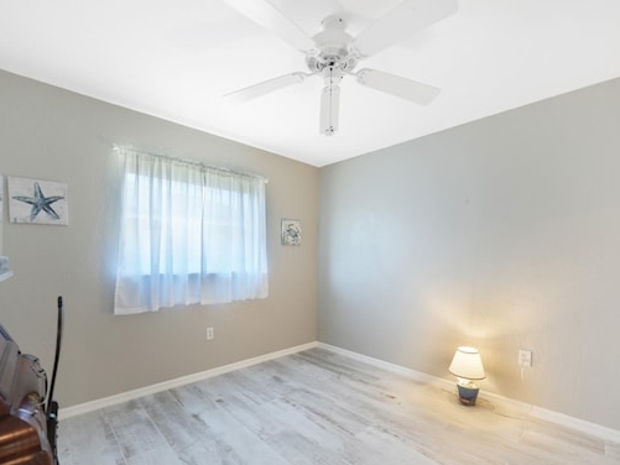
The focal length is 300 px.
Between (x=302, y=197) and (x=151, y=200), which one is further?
(x=302, y=197)

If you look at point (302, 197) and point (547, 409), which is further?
point (302, 197)

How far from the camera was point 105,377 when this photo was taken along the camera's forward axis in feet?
7.55

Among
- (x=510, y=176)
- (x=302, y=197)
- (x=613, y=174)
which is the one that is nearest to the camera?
(x=613, y=174)

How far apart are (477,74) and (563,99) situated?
0.78 metres

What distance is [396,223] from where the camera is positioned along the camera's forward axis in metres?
3.17

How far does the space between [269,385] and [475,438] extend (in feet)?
5.44

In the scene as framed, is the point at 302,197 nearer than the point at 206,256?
No

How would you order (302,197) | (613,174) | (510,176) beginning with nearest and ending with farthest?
(613,174) → (510,176) → (302,197)

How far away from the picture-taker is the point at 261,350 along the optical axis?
3305 mm

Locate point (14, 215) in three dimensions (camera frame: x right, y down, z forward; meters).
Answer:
(-1.96, -0.11, 1.99)

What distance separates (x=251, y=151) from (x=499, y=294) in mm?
2774

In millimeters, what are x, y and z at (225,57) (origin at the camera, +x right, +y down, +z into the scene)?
(-513, -1067, 1855)

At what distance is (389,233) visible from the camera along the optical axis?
10.6 ft

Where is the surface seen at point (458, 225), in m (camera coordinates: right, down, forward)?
(1.36, -0.06, 2.70)

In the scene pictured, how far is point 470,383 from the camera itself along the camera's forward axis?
2363 mm

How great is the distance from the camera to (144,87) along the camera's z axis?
2.21m

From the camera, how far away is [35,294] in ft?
6.75

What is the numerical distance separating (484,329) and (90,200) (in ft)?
11.0

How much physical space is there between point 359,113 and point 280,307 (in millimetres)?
2274

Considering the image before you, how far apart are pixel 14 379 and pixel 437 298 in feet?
9.39

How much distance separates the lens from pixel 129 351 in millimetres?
2423

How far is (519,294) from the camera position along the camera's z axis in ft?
7.63
